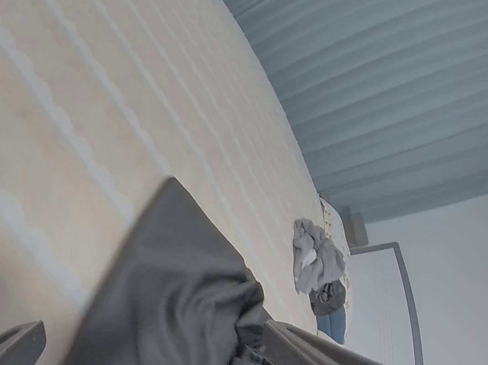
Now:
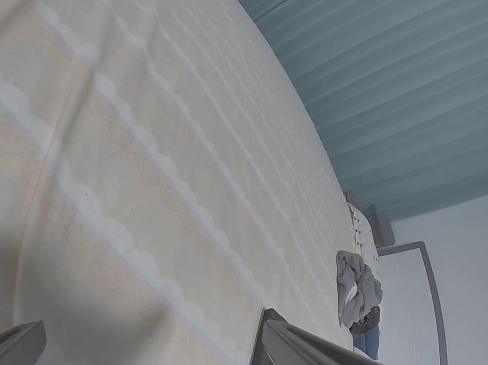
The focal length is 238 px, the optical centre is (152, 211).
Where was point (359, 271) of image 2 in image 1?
[319, 240]
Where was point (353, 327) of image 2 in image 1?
[314, 301]
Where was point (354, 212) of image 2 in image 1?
[325, 205]
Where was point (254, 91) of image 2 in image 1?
[200, 40]
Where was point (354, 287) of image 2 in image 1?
[312, 253]
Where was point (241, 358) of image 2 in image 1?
[120, 204]
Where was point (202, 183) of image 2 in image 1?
[102, 49]
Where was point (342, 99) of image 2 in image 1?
[317, 95]
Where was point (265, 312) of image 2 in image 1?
[164, 181]
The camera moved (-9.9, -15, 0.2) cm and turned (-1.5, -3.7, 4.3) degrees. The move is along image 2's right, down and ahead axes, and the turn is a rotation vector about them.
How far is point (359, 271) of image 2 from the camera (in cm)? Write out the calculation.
Match in image 1: (319, 240)
Lens distortion: too large to triangulate
Estimated depth ≈ 55.2 cm
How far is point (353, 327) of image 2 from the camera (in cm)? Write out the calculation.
Match in image 1: (314, 301)
Lens distortion: too large to triangulate
Estimated depth ≈ 58.8 cm
